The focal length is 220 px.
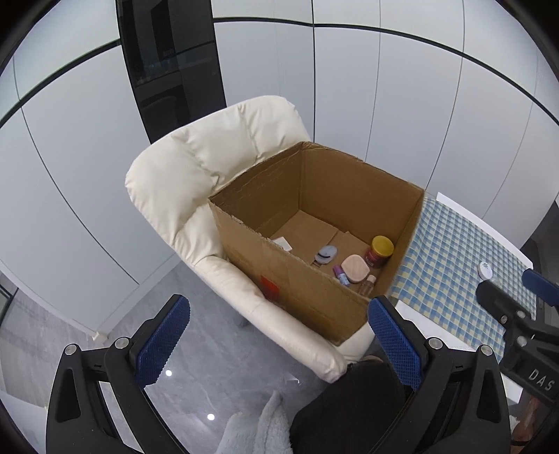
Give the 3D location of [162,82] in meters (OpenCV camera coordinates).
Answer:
(-0.409, -0.543, 0.527)

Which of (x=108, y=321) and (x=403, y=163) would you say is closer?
(x=108, y=321)

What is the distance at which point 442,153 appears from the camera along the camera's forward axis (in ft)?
3.059

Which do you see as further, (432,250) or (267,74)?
(267,74)

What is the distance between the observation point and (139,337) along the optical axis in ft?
0.217

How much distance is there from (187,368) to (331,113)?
168.3cm

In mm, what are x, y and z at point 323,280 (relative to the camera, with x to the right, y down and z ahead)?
(54, 53, 251)

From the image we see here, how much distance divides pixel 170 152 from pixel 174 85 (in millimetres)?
456

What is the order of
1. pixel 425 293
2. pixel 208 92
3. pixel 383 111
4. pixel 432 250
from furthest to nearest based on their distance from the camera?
pixel 383 111 > pixel 208 92 > pixel 432 250 > pixel 425 293

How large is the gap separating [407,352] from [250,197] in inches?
15.89

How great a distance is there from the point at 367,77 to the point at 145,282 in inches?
65.54

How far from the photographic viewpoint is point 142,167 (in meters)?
0.335

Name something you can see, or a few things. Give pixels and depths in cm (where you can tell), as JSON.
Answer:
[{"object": "cream armchair", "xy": [210, 157], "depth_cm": 45.0}, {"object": "open cardboard box", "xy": [293, 290], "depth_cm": 32.8}, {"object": "small purple bottle", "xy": [341, 274]}, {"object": "grey-blue disc", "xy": [327, 254], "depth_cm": 49.8}, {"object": "white round tin", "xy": [485, 270]}, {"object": "yellow-lidded jar", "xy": [380, 250], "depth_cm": 44.5}]

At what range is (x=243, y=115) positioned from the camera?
495mm

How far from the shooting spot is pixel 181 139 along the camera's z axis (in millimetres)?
397

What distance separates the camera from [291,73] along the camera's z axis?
0.978 m

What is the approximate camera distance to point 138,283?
2.841 ft

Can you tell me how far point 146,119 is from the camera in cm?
56.6
